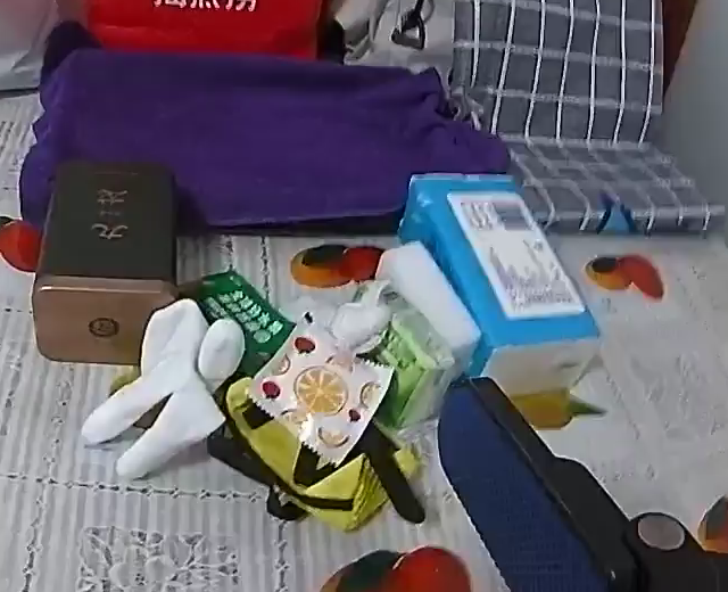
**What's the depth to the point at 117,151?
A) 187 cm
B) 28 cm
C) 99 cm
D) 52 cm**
D

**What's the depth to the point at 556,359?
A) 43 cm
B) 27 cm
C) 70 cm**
A

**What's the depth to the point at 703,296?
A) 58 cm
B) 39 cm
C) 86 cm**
A

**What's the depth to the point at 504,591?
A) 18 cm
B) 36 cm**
B

